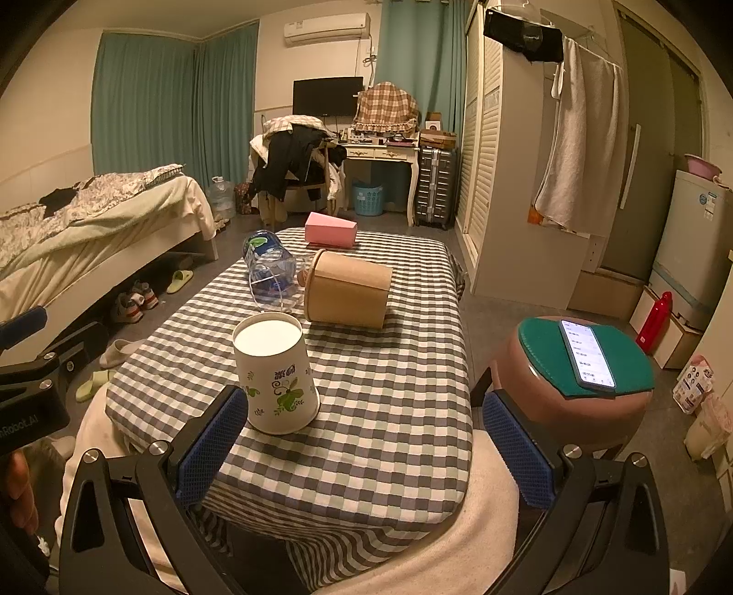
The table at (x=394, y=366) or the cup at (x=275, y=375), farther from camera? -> The table
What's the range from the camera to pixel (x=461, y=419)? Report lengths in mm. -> 221mm
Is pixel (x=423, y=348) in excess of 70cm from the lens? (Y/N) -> N
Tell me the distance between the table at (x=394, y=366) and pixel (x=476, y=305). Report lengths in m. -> 1.178m
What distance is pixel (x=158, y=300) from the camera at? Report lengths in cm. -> 124.1cm
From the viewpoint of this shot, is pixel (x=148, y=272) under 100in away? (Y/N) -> Y
